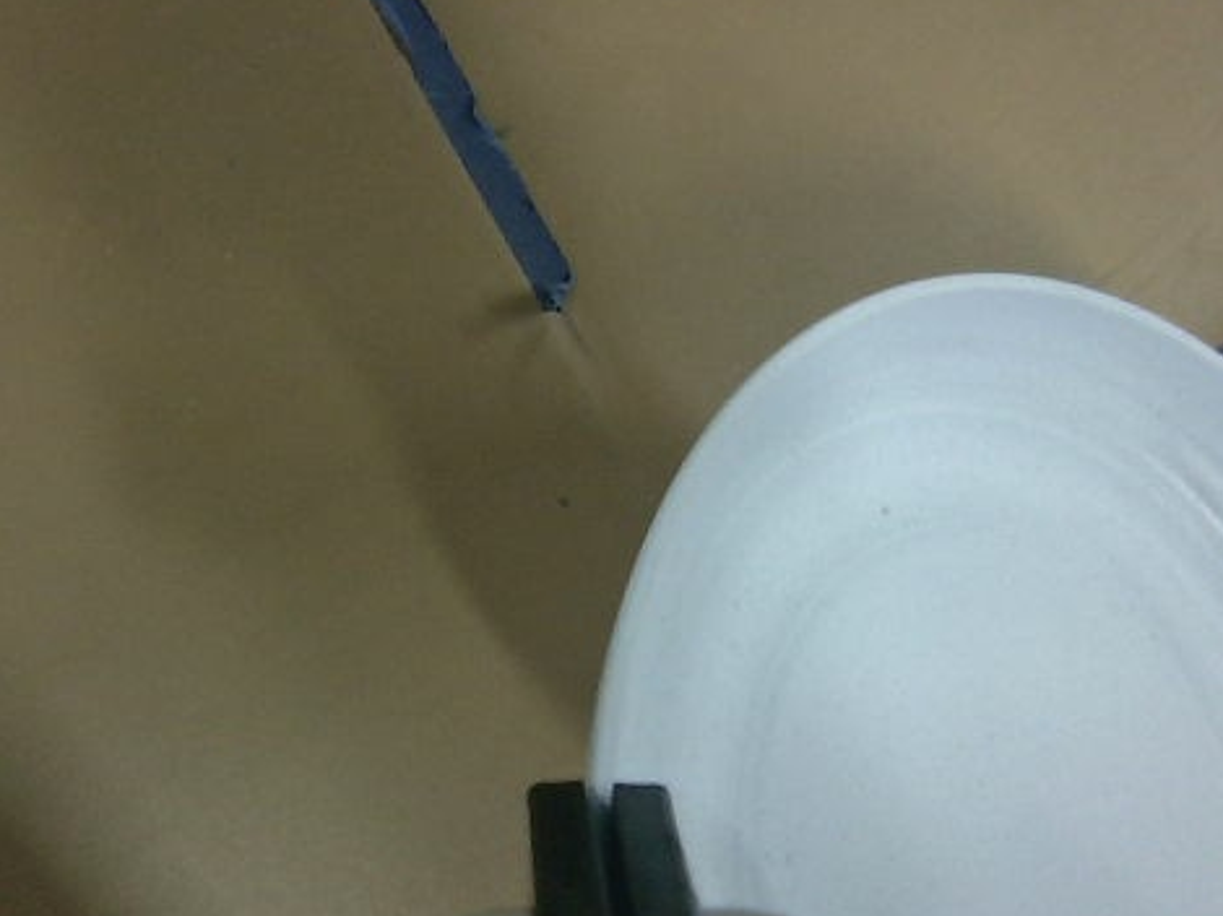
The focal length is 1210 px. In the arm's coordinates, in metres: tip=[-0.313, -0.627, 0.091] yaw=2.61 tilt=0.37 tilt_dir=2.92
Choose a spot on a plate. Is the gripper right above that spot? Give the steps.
Plate: pixel (1018, 657)
Spot straight below the gripper: (408, 708)
Gap right in the picture: about 0.086 m
Gap up in the picture: about 0.017 m
Picture right, in the arm's axes = (cos(yaw), sin(yaw)) = (cos(2.61), sin(2.61)) = (-0.862, 0.507)
Picture up, in the arm's axes = (-sin(yaw), cos(yaw)) = (-0.507, -0.862)
Move = gap right * picture right + gap up * picture up = 0.086 * (-0.862, 0.507) + 0.017 * (-0.507, -0.862) = (-0.083, 0.029) m
New position = tip + move = (-0.313, -0.627) + (-0.083, 0.029) = (-0.396, -0.598) m
Distance to move = sqrt((-0.083)^2 + 0.029^2) = 0.088 m
Lined up (within 0.02 m)? 0.088 >= 0.02, so no
